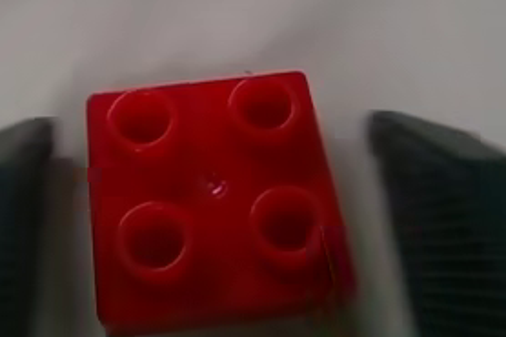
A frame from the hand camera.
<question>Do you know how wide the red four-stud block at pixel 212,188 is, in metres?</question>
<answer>about 0.031 metres</answer>
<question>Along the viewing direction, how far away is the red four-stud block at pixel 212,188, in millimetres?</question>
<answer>about 95 millimetres</answer>
